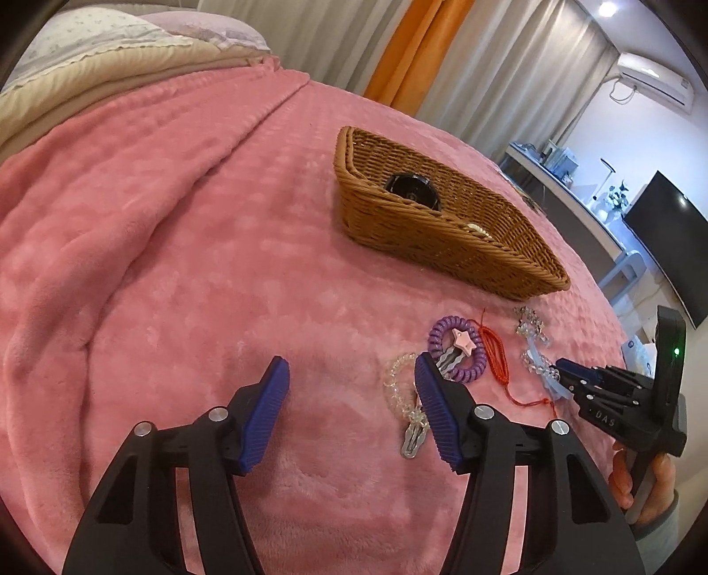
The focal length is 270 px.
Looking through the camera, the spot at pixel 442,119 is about 169.2 cm away.
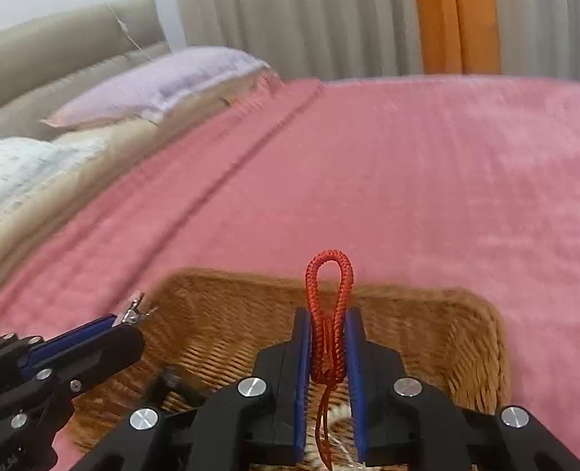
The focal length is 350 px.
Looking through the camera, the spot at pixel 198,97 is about 88.8 cm away.
